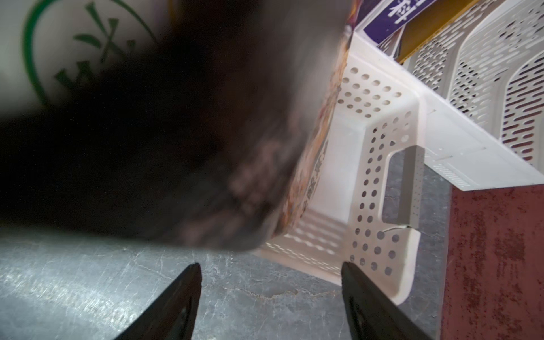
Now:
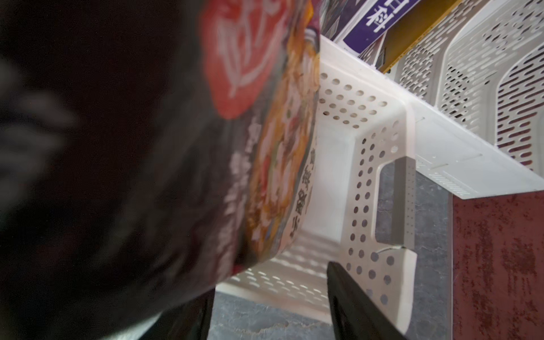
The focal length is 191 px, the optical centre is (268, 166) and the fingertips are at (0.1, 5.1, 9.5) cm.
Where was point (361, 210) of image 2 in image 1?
[369, 194]
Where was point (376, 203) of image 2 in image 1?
[384, 188]
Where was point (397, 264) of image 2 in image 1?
[402, 241]
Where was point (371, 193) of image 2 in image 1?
[379, 178]
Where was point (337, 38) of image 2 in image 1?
[358, 27]
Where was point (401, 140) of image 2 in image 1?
[412, 130]
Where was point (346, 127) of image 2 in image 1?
[358, 116]
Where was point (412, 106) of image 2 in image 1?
[425, 98]
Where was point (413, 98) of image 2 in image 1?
[427, 90]
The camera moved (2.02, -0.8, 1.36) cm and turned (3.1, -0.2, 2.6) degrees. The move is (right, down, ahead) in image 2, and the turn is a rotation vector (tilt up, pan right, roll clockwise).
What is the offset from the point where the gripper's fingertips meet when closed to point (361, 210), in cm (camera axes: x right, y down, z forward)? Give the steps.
Match in image 1: (369, 194)
Lens distortion: small
Corrected for the turn = (369, 194) rotated by (-3.1, 0.2, -2.6) degrees = (372, 200)
Shift in x = 372 - 361 = 11 px
Pixels from centre = 372 - 268 = 104 px
Depth = (focal length × move right - pixels from centre × move ahead) / shift = (191 × 2.02 - 104 × 1.36) / 11 = (385.82 - 141.44) / 11 = 244.38 / 11 = 22.2 cm
Right of the camera ≈ 10.9 cm
Down from the camera ≈ 4.7 cm
Offset = (right, down, depth) - fingertips = (10.9, 4.7, 22.2) - (0.1, 5.1, 9.5) = (10.8, -0.4, 12.7) cm
Would closing now pinch that exact spot? no
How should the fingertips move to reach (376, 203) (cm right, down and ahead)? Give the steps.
Match in image 1: (384, 188)
Lens distortion: small
Corrected for the turn = (384, 188) rotated by (-3.1, 0.2, -2.6) degrees = (387, 193)
Shift in x = 387 - 376 = 11 px
Pixels from centre = 387 - 268 = 119 px
Depth = (focal length × move right - pixels from centre × move ahead) / shift = (191 × 2.02 - 119 × 1.36) / 11 = (385.82 - 161.84) / 11 = 223.98 / 11 = 20.4 cm
Right of the camera ≈ 11.6 cm
Down from the camera ≈ 3.7 cm
Offset = (right, down, depth) - fingertips = (11.6, 3.7, 20.4) - (0.1, 5.1, 9.5) = (11.5, -1.4, 10.9) cm
Would closing now pinch that exact spot? no
